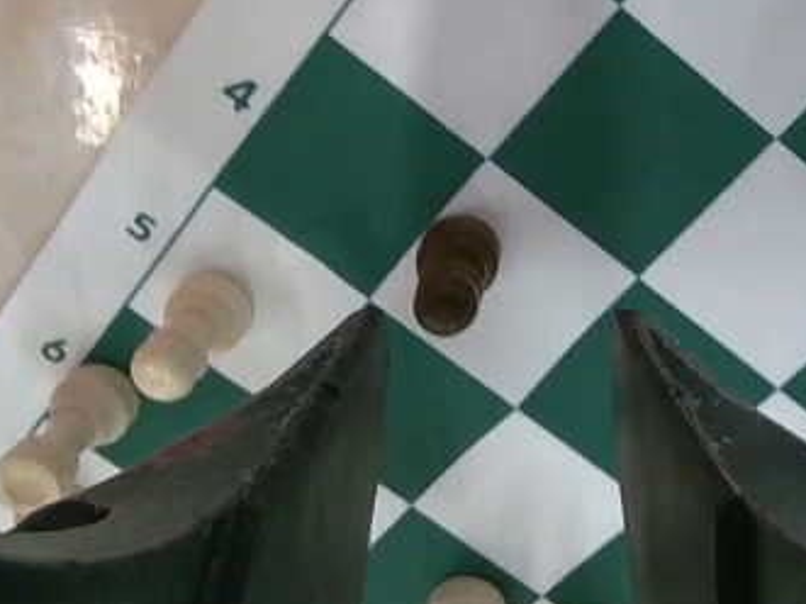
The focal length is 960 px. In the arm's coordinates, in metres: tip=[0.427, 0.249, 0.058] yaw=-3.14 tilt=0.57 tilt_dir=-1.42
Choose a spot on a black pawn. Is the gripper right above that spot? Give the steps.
Black pawn: at (456, 271)
Where the gripper would land: (519, 248)
Gap right in the picture ≈ -0.010 m
Gap up in the picture ≈ 0.003 m
Picture right, in the arm's axes = (cos(yaw), sin(yaw)) = (cos(-3.14), sin(-3.14)) = (-1.000, -0.002)
Picture up, in the arm's axes = (-sin(yaw), cos(yaw)) = (0.002, -1.000)
Move = gap right × picture right + gap up × picture up = -0.010 × (-1.000, -0.002) + 0.003 × (0.002, -1.000) = (0.010, -0.003) m
Goal = tip + move = (0.427, 0.249) + (0.010, -0.003) = (0.437, 0.246) m
Distance to move = √(0.010² + (-0.003)²) = 0.010 m
Lined up (within 0.02 m)? 0.010 < 0.02, so yes
